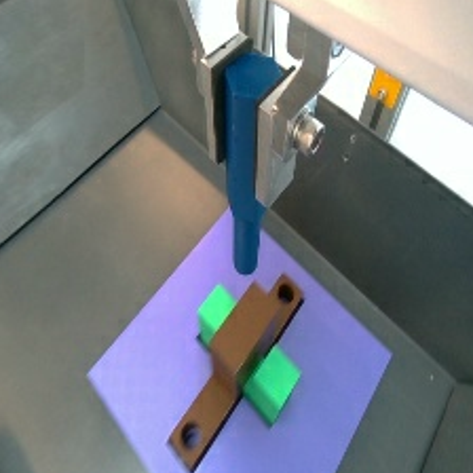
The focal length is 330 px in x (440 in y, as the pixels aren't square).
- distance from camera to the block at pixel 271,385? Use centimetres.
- Depth: 28.4 centimetres.
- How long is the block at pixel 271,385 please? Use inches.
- It's about 2.1 inches long.
